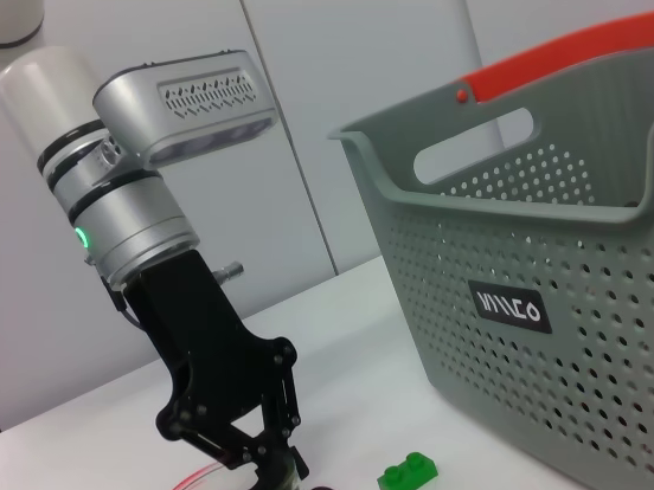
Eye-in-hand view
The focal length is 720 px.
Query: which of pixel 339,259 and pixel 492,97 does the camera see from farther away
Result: Pixel 339,259
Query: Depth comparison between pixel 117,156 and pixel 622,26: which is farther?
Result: Pixel 622,26
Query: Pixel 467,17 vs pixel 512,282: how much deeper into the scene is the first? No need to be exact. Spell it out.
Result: Four hundred ninety millimetres
